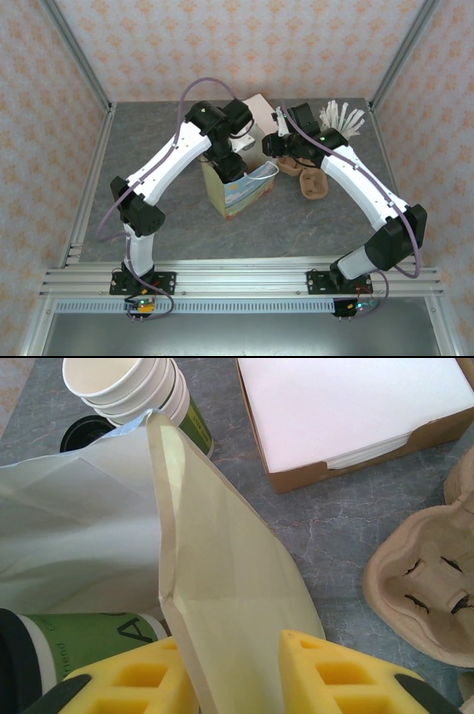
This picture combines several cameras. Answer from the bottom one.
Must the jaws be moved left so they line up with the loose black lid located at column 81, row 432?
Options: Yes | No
Yes
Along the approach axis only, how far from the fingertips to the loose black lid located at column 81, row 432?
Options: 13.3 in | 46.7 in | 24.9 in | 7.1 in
13.3 in
